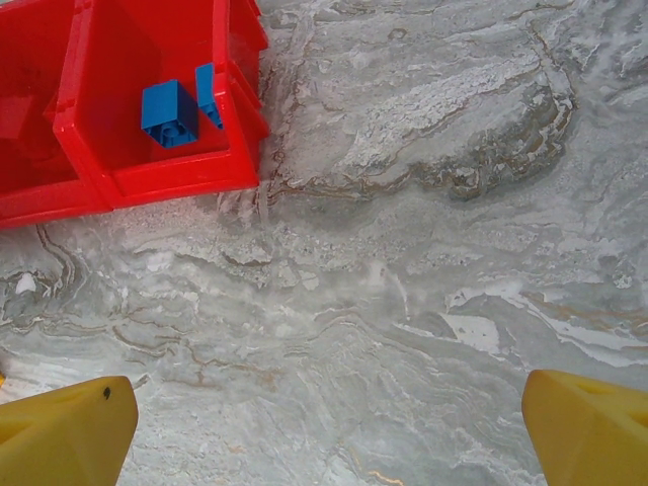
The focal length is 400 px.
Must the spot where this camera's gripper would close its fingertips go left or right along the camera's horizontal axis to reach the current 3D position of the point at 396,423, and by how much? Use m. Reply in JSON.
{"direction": "right", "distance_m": 0.041}

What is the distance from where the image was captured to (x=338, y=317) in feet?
0.86

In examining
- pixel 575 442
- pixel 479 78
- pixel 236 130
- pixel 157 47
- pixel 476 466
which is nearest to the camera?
pixel 575 442

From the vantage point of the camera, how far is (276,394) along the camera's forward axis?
257 mm

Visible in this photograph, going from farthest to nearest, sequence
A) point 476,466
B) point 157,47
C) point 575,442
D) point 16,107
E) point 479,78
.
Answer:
point 157,47 → point 16,107 → point 479,78 → point 476,466 → point 575,442

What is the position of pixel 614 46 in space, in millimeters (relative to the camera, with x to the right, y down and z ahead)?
(196, -134, 266)

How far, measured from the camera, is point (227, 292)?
28.7 centimetres

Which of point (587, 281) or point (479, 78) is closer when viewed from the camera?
point (587, 281)

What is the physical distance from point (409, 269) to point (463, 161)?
0.08 m

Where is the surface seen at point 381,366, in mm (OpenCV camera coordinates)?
(35, 76, 246)

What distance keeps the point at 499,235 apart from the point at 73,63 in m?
0.32

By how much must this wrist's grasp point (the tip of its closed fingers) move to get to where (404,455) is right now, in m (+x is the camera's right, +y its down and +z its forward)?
(0.045, 0.088, 0.136)

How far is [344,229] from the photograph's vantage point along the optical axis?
27.8 cm

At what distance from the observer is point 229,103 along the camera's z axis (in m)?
0.24

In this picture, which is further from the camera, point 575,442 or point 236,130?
point 236,130

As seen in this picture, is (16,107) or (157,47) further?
(157,47)

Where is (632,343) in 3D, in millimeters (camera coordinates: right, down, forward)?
(169, 55, 216)

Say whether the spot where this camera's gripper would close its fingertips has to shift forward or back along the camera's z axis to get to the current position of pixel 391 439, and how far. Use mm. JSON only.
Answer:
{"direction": "forward", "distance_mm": 139}

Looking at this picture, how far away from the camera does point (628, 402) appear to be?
2.86 inches

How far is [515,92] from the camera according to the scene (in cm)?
27.4

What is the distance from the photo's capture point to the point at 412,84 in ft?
0.97

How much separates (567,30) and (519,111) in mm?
72

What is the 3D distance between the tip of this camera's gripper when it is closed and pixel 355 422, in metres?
0.17

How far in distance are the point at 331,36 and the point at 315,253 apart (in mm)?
188

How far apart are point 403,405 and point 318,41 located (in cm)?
29.0

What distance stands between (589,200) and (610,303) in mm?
63

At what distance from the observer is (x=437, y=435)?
227mm
